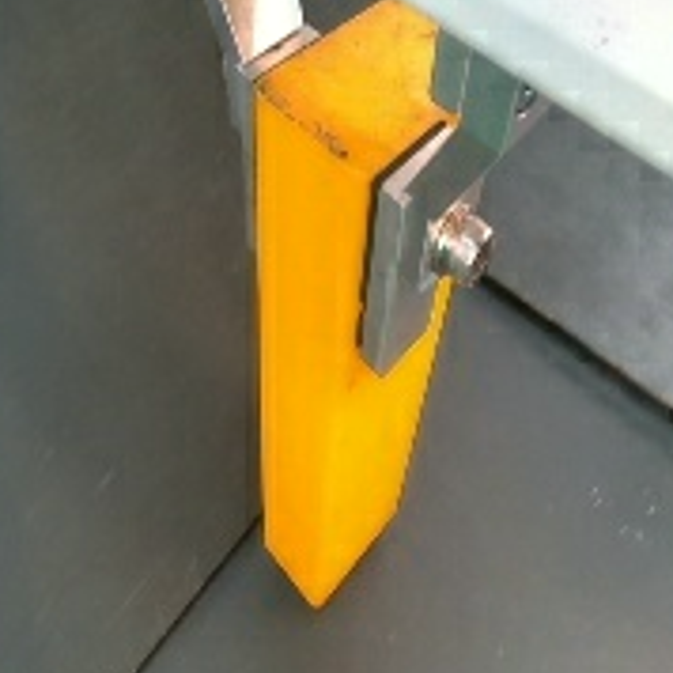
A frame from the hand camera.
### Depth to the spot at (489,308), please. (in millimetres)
roughly 332 millimetres

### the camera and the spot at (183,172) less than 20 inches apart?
yes

